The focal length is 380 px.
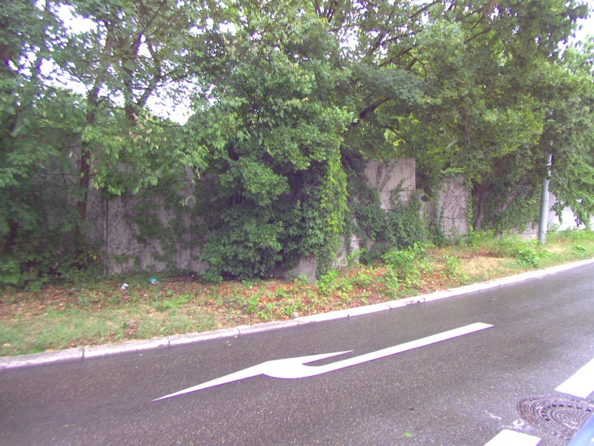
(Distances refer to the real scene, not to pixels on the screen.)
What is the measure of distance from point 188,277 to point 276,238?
2195mm

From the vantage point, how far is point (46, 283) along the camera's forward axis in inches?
297

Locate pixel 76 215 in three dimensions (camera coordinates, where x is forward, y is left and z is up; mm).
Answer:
(7047, 4033, 128)

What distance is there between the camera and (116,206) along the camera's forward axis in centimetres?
875

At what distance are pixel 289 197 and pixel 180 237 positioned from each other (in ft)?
10.0

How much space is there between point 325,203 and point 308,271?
165 cm

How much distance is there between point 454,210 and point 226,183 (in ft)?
37.7

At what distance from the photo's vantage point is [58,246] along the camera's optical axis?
321 inches

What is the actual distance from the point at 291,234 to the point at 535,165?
14.6 metres

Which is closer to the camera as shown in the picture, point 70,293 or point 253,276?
point 70,293

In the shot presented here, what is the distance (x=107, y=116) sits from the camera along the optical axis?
570 centimetres

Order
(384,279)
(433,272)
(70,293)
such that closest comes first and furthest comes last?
(70,293), (384,279), (433,272)

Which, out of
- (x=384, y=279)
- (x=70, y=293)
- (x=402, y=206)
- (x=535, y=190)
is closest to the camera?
(x=70, y=293)

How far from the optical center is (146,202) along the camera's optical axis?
364 inches

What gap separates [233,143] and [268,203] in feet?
4.53

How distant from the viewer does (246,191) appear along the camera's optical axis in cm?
696

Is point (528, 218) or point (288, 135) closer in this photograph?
point (288, 135)

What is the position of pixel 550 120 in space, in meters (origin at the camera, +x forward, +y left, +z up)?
(14.36, -9.52, 3.70)

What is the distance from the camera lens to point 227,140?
730cm

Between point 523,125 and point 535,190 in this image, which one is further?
point 535,190

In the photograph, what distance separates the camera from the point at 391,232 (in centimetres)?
1146

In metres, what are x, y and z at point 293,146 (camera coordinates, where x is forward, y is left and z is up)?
(6.89, 0.06, 1.31)

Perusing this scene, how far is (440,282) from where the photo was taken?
29.5 ft
